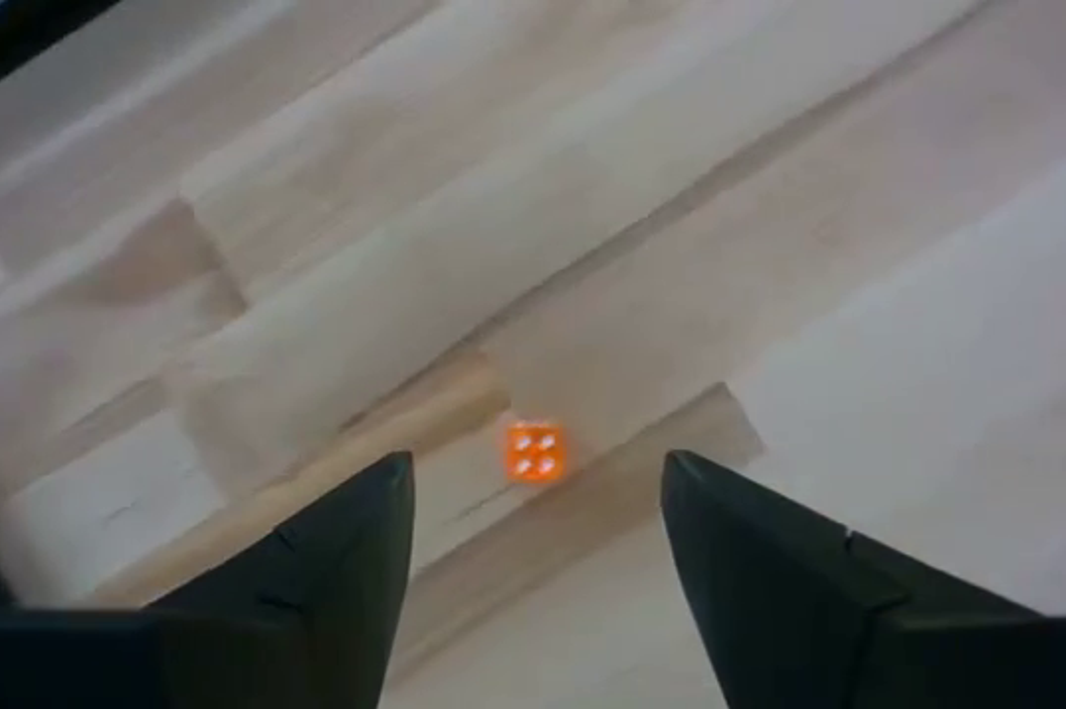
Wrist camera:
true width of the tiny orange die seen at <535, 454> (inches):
0.6
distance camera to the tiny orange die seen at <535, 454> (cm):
16.6
